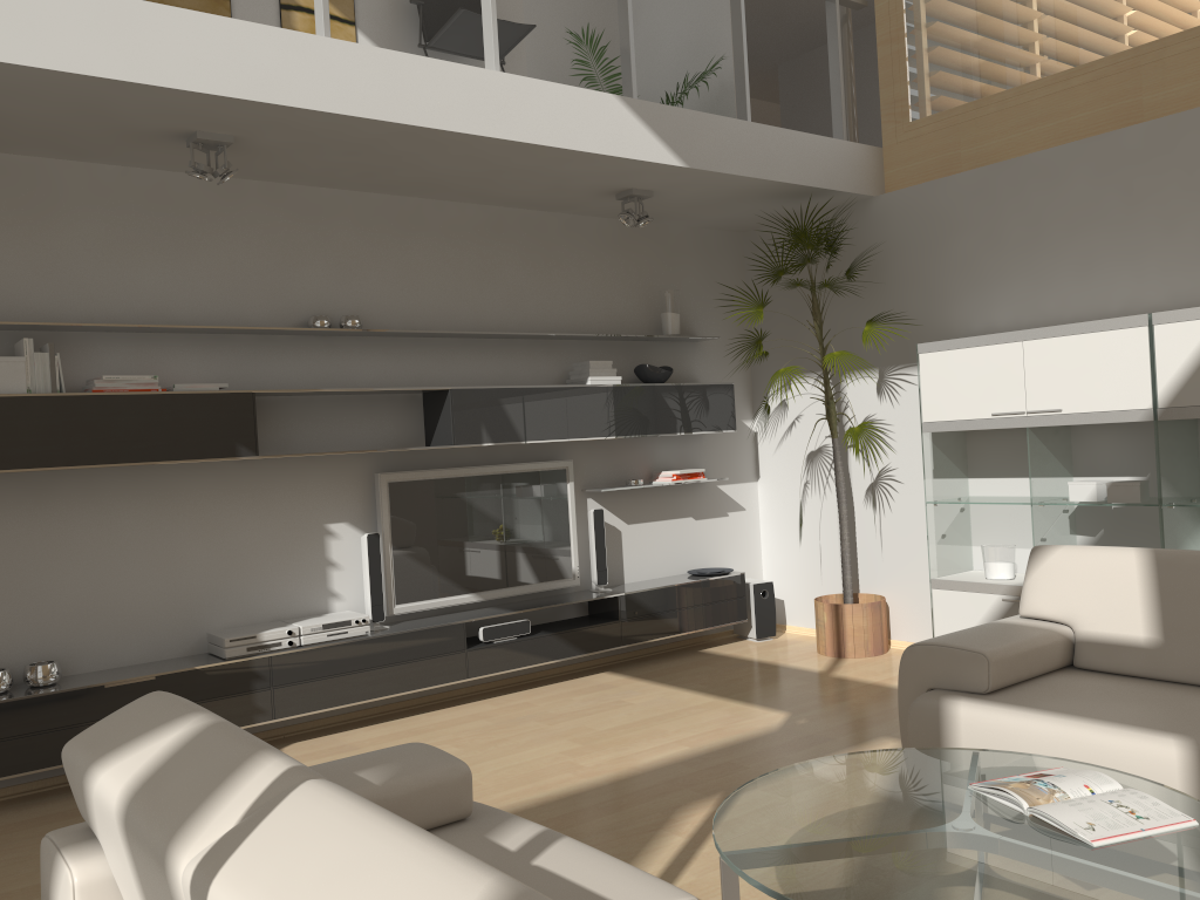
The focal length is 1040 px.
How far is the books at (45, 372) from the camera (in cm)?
433.8
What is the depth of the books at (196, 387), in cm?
469.1
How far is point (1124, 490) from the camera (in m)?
4.78
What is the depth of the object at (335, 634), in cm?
504.6
